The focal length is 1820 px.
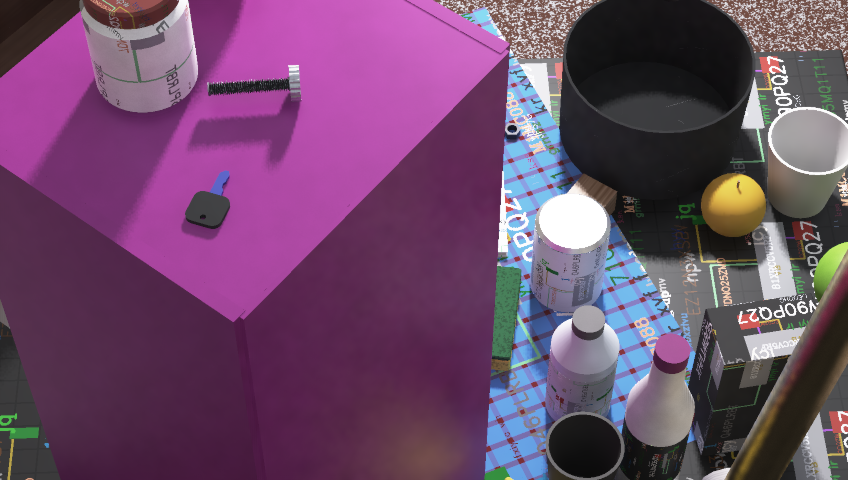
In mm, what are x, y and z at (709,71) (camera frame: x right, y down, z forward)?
(314, -186, 2003)

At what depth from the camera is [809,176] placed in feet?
6.03

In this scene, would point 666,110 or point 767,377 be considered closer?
point 767,377

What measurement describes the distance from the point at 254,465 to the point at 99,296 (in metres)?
0.16

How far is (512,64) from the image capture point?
2.04 m

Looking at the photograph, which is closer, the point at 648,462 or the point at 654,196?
the point at 648,462

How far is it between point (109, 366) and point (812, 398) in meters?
0.54

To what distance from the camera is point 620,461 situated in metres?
1.63

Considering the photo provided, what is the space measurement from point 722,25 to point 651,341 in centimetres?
36.3

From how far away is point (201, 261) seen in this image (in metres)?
1.14

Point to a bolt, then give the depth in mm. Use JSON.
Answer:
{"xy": [261, 85], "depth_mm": 1204}

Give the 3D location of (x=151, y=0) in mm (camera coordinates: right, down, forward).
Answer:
(-170, -150, 1136)

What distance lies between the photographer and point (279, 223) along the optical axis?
1.16 meters

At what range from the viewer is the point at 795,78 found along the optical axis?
202.8cm

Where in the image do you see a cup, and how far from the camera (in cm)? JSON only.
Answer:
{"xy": [808, 151], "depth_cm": 192.3}

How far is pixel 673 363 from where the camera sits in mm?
1536

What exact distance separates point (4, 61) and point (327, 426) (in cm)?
39.3

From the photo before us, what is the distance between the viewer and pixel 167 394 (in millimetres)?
1273

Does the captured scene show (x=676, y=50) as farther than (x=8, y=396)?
Yes
